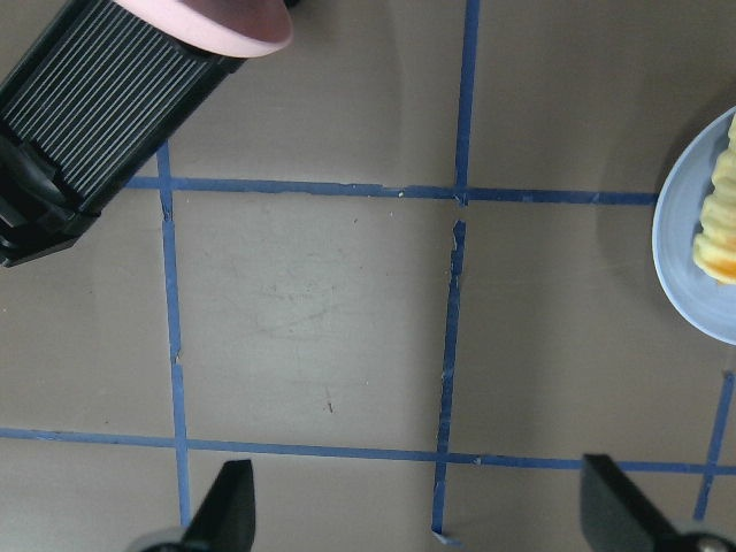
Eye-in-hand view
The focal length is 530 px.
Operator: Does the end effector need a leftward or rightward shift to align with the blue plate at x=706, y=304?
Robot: From what I can see, right.
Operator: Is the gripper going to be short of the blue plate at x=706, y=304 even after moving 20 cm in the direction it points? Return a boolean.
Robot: true
